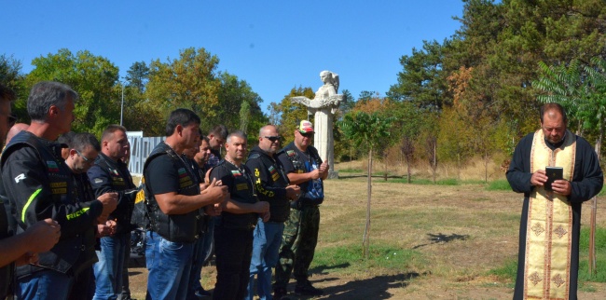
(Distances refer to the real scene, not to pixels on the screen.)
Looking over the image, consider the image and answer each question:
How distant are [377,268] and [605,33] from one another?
21263 mm

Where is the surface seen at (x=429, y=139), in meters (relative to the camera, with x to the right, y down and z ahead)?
(7.35, -0.62, 34.25)

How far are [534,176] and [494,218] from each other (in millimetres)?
9657

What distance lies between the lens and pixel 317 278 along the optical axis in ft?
28.5

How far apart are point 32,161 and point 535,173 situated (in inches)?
167

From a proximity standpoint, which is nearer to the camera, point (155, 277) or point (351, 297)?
point (155, 277)

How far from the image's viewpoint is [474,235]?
470 inches

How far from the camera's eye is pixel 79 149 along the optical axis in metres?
5.21

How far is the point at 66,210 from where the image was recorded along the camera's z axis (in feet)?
11.4

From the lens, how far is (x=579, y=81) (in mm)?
9156

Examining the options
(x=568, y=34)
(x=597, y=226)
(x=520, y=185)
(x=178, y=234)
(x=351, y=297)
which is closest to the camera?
(x=178, y=234)

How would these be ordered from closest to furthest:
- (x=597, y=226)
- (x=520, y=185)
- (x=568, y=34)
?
(x=520, y=185) < (x=597, y=226) < (x=568, y=34)

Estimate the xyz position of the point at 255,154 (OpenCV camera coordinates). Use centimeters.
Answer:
(-51, 5, 643)

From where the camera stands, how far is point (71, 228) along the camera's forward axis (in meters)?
3.48

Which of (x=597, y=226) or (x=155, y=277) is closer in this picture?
(x=155, y=277)

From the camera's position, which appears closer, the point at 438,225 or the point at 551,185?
the point at 551,185

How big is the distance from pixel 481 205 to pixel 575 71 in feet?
32.2

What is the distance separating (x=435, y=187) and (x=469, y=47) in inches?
886

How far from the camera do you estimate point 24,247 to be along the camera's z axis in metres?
2.69

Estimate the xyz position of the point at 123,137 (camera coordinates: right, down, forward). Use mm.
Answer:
(-1816, -127, 5953)

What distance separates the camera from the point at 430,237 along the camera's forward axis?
38.7 feet

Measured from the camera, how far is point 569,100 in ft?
27.2

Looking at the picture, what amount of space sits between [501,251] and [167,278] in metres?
7.20
